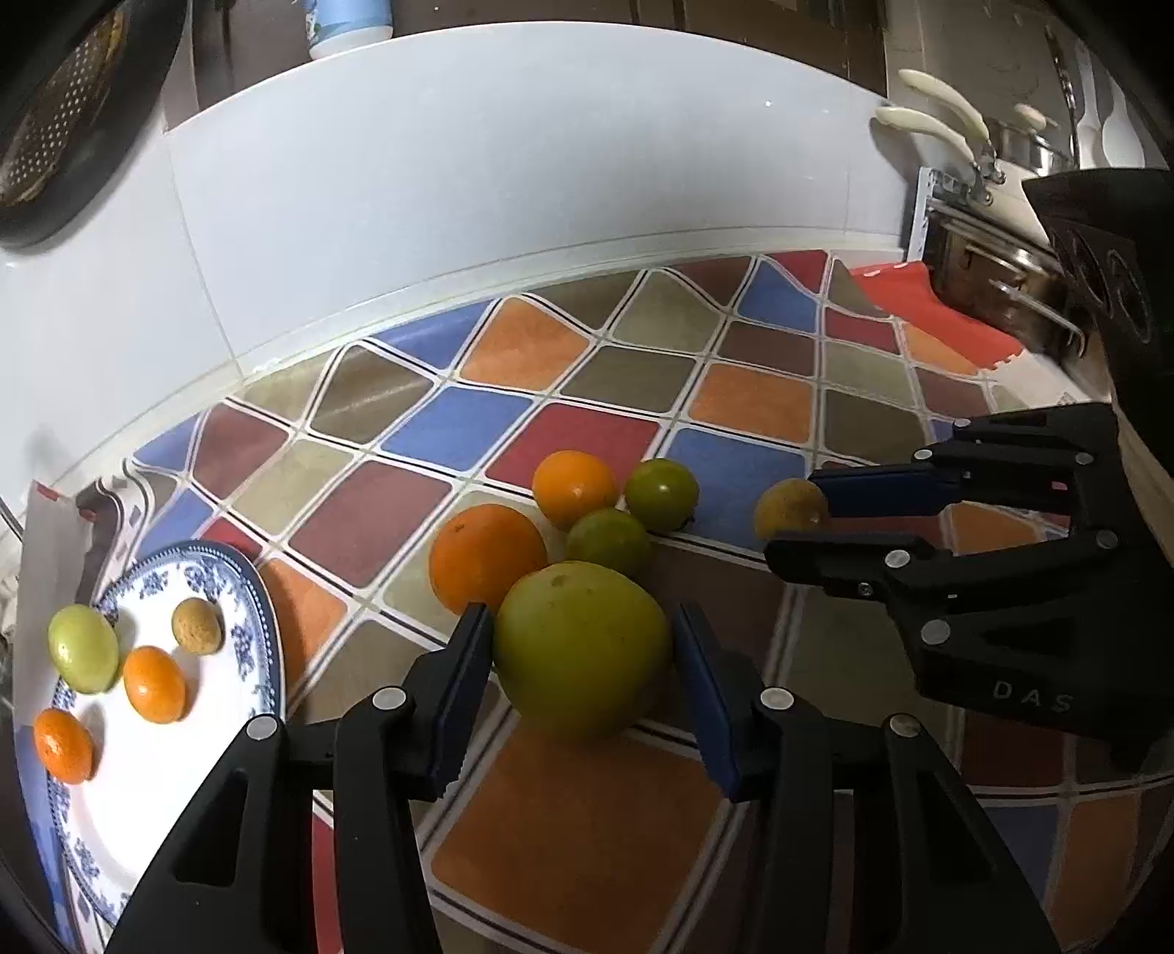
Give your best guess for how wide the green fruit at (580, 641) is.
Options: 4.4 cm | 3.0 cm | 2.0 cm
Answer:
4.4 cm
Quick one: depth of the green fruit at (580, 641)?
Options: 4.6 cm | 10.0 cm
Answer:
10.0 cm
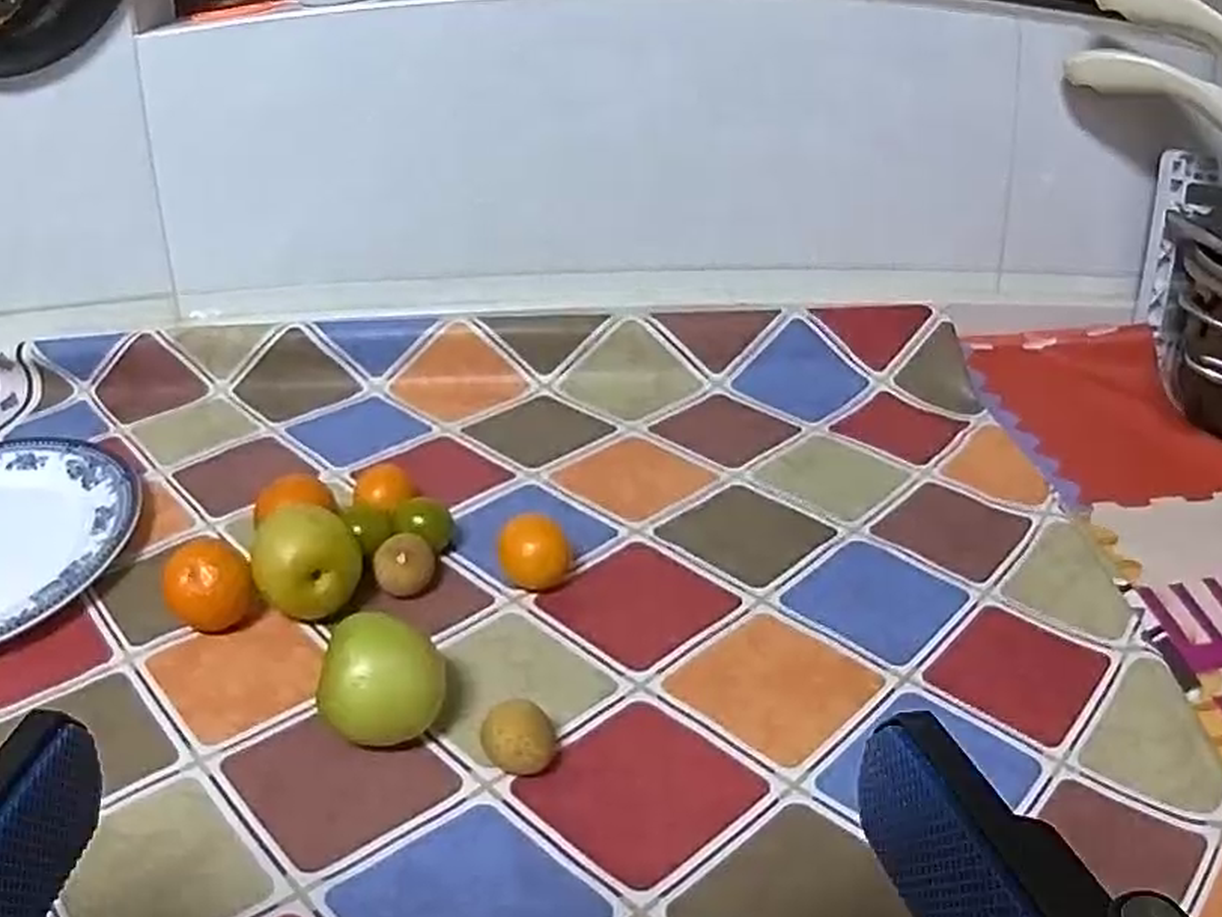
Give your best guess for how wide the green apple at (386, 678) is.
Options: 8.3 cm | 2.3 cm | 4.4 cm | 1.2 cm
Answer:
4.4 cm
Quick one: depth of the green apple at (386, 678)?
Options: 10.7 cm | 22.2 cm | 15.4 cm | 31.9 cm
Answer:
31.9 cm
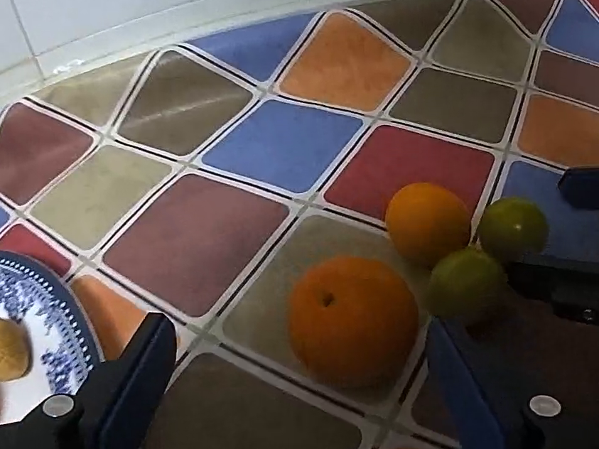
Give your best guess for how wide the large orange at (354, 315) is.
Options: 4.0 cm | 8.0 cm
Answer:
4.0 cm
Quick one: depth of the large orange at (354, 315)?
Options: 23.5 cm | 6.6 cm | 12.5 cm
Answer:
12.5 cm
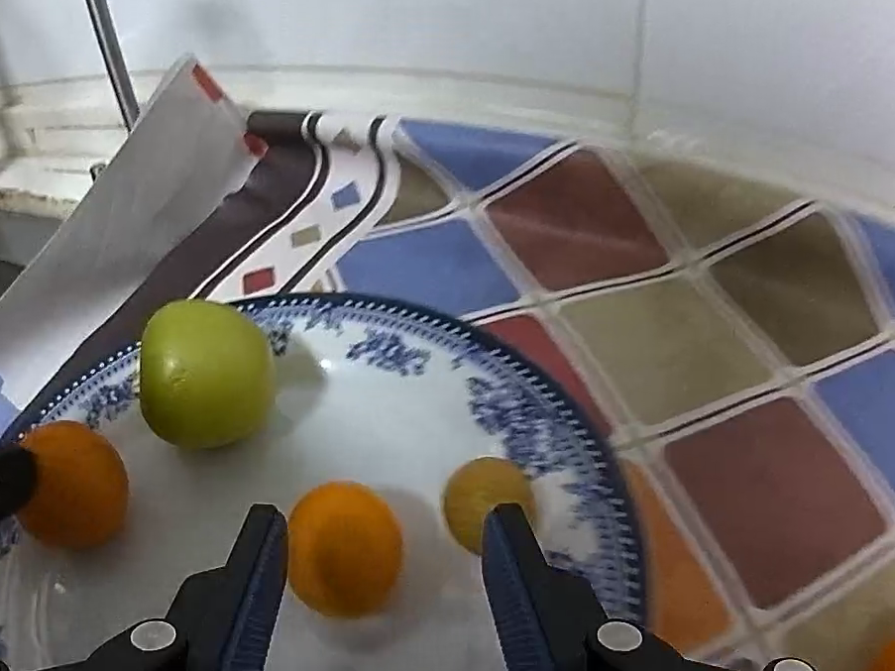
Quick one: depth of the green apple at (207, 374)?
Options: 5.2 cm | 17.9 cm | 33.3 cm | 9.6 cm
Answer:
17.9 cm
